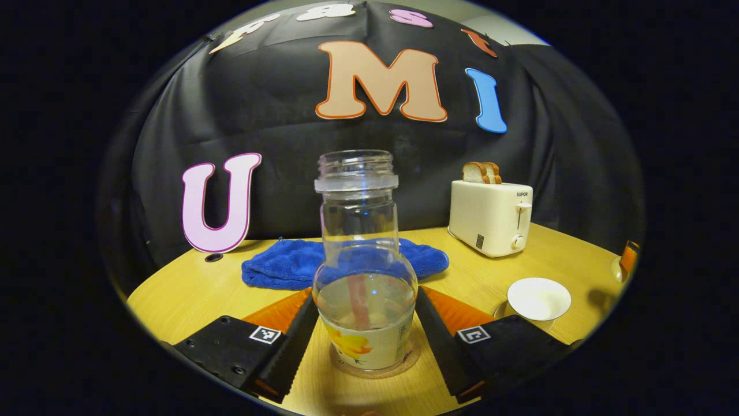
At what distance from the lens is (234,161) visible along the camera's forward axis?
44.2 cm

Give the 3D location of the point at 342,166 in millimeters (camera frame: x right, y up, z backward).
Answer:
(-13, 25, -87)

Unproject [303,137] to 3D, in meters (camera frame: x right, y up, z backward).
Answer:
(-0.189, 0.242, -0.468)

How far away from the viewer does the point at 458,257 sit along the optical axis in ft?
1.204

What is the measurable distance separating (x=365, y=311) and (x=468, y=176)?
496 millimetres

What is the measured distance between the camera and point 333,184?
3.44 inches

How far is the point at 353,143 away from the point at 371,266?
47.6cm

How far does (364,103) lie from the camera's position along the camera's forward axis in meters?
0.444

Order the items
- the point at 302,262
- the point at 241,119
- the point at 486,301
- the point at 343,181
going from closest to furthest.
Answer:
the point at 343,181
the point at 486,301
the point at 302,262
the point at 241,119

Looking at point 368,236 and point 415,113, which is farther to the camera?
point 415,113

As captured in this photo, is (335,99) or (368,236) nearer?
(368,236)

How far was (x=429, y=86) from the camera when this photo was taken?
1.485ft

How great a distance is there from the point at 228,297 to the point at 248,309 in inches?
2.22

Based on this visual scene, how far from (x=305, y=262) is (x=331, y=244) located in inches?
9.00

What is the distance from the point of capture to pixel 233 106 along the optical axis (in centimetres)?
39.2

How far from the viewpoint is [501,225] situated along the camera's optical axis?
1.047 feet

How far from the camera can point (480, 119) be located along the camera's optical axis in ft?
1.707

